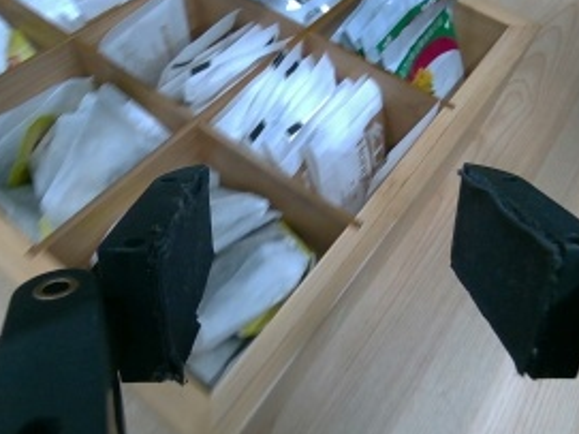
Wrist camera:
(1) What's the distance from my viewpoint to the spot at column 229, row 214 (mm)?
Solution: Estimated at 155 millimetres.
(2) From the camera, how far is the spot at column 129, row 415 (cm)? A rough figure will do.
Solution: The spot at column 129, row 415 sits about 18 centimetres away.
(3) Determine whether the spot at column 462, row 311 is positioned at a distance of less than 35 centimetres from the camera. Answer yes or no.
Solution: Yes.
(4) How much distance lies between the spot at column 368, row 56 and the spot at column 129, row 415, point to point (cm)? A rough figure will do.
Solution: About 17 centimetres.
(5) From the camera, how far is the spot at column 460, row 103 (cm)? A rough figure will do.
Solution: The spot at column 460, row 103 sits about 18 centimetres away.
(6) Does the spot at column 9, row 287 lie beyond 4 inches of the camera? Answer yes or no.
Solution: Yes.
